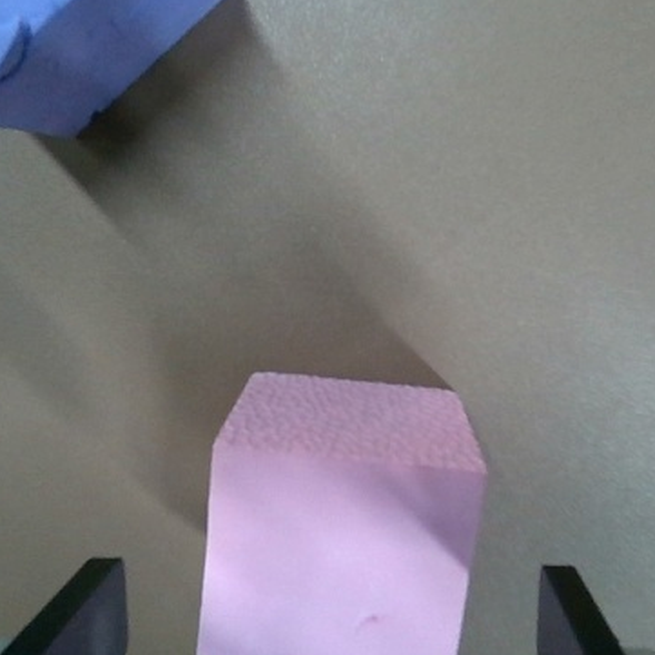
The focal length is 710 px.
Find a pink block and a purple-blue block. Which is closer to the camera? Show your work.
Pink block: pixel (345, 481), depth ≈ 15.1 cm
Purple-blue block: pixel (22, 4), depth ≈ 12.8 cm
Comparison: 12.8 < 15.1
Closer to the camera: purple-blue block
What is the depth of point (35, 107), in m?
0.155
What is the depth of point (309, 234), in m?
0.199
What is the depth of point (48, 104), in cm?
15.9
